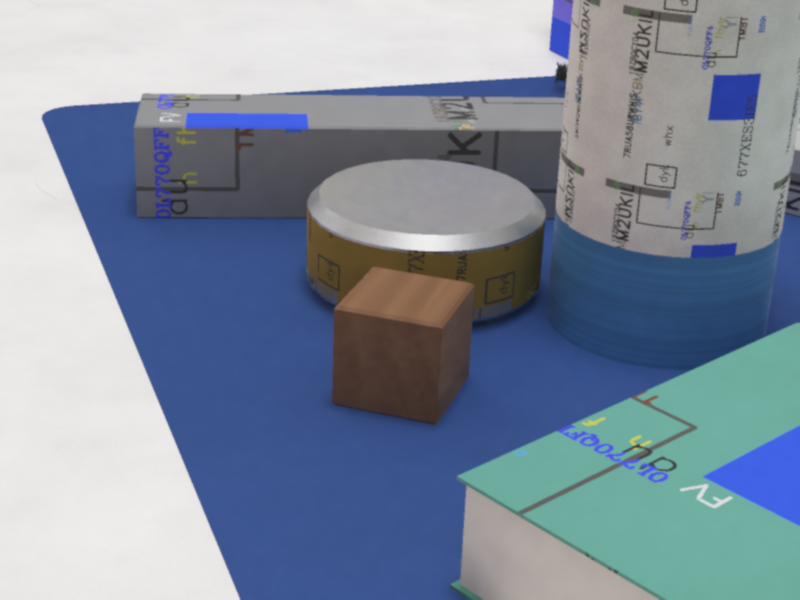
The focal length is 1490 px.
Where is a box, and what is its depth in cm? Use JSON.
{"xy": [322, 140], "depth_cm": 58.6}
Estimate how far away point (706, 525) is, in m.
0.343
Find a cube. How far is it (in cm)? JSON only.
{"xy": [402, 344], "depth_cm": 44.0}
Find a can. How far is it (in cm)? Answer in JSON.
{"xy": [428, 231], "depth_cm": 49.7}
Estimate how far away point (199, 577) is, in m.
0.373
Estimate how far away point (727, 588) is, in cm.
32.1
